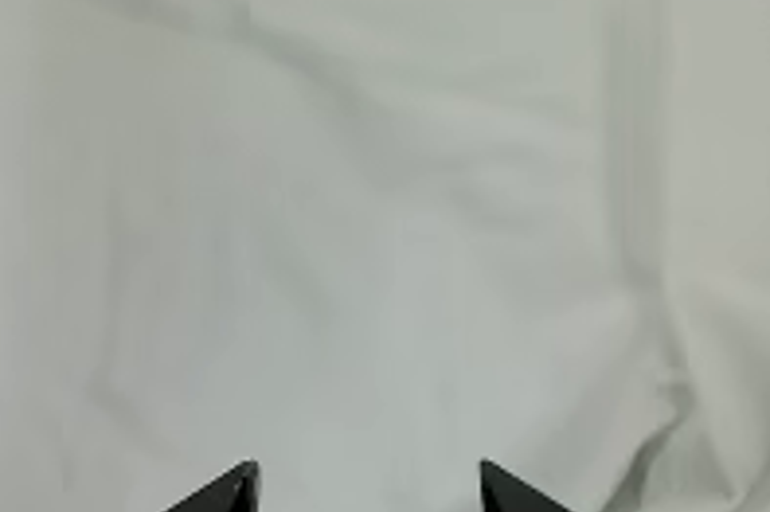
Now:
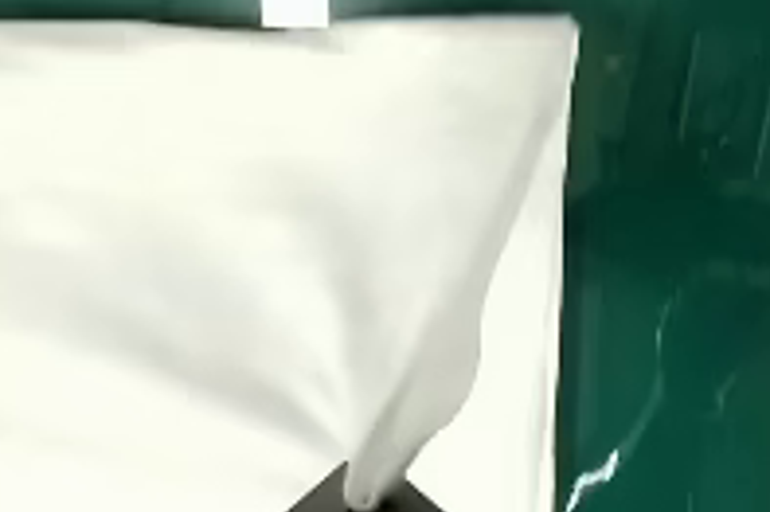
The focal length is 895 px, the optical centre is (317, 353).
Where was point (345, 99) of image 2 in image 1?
out of view
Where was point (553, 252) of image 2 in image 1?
out of view
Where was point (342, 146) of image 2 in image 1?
out of view
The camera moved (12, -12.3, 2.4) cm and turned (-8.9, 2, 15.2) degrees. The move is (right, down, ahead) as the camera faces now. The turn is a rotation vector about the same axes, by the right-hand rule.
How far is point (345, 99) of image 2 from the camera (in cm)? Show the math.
In image 1: out of view, so can't triangulate
Estimated depth ≈ 26.1 cm
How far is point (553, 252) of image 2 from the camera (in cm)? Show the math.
In image 1: out of view, so can't triangulate
Estimated depth ≈ 26.5 cm
